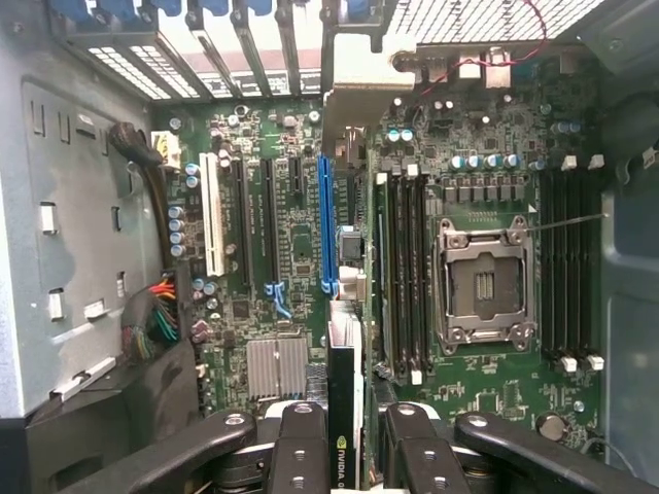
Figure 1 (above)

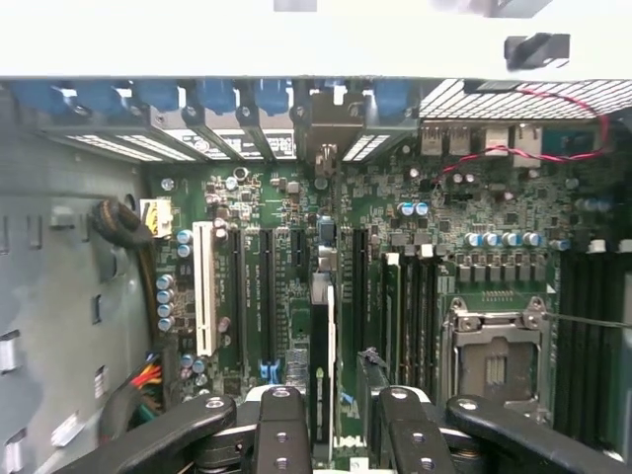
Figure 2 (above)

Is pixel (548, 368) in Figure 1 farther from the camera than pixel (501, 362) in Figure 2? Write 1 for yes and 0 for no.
1
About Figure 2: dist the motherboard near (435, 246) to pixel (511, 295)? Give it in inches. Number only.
3
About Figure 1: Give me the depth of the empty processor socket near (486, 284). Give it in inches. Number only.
12
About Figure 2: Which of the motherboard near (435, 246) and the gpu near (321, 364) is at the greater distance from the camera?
motherboard
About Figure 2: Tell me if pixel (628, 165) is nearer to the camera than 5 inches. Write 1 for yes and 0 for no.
0
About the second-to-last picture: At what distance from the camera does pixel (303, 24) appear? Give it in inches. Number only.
7
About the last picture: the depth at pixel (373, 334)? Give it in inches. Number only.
10
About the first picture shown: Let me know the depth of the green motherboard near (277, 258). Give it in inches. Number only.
12
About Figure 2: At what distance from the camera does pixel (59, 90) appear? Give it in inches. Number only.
5
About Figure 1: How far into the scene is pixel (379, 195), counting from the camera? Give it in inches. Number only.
12
